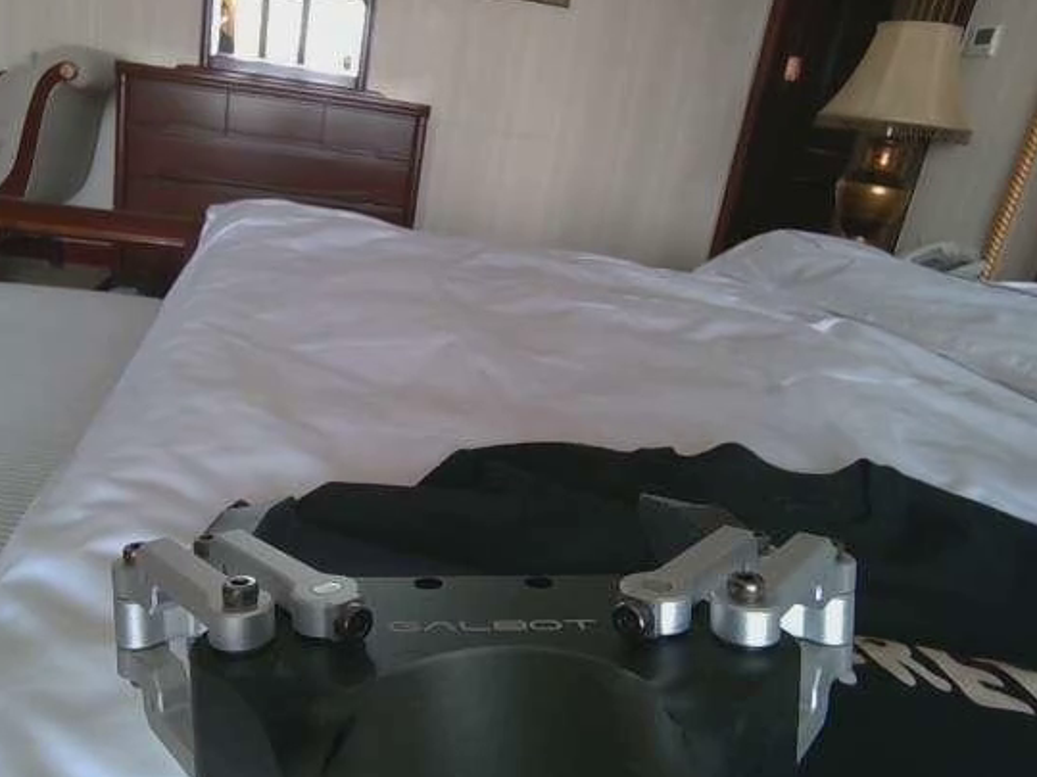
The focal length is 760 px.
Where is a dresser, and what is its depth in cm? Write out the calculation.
Position in the image: (208, 137)
Endpoints: (118, 137), (421, 157)
Size in the image = √((421 − 118)² + (157 − 137)²) = 304 px
Actual size ≈ 113.5 cm
Distance from the camera = focal length × actual size / size in the image = 760 × 113.5 / 304 = 283.8 cm
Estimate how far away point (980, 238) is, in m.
2.260
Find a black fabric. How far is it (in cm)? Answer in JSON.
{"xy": [947, 601], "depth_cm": 47.8}
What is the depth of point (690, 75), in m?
3.506
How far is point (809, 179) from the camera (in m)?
3.498
